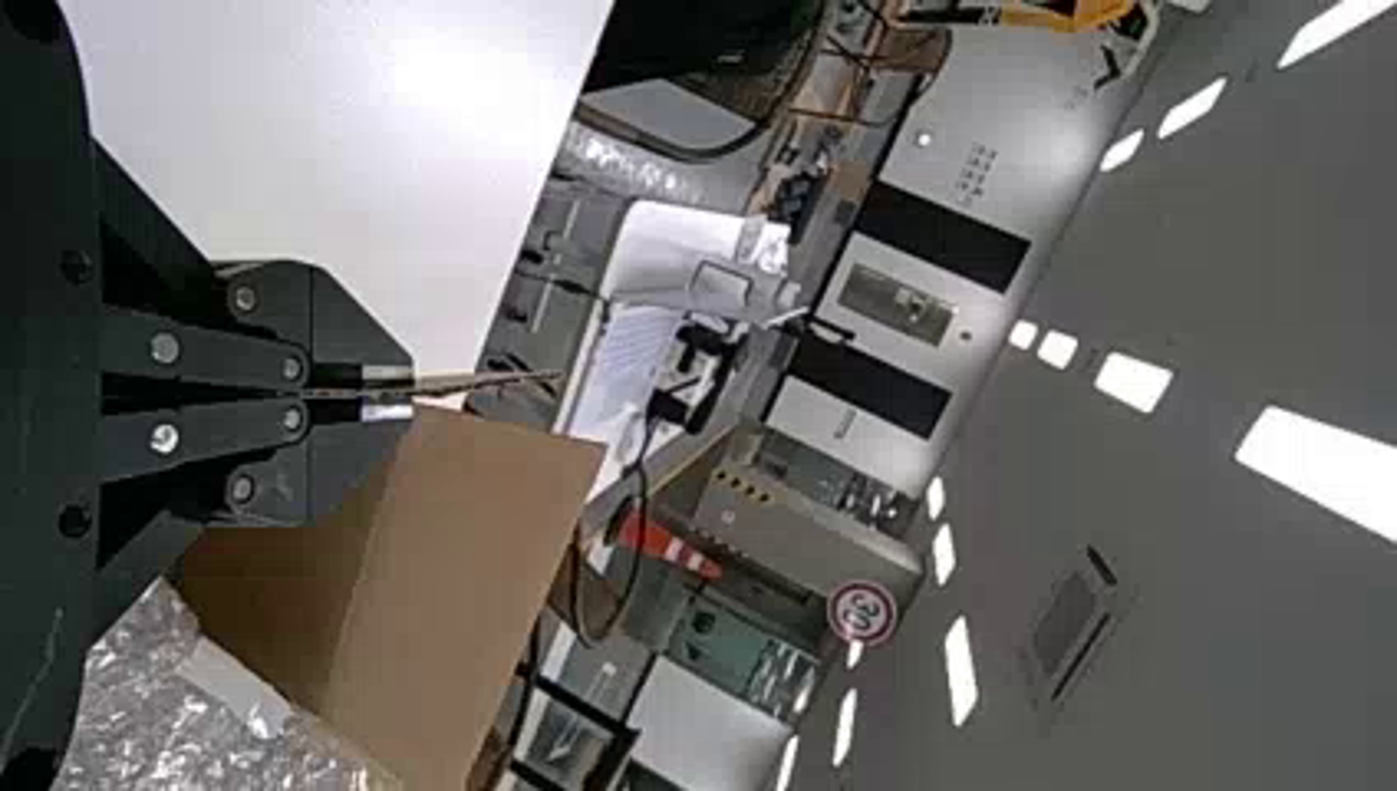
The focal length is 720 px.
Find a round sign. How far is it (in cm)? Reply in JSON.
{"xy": [861, 611], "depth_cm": 484.6}
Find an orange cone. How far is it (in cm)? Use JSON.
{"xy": [670, 542], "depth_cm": 494.1}
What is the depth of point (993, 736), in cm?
424.2
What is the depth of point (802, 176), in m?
5.06
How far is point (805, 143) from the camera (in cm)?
469.9
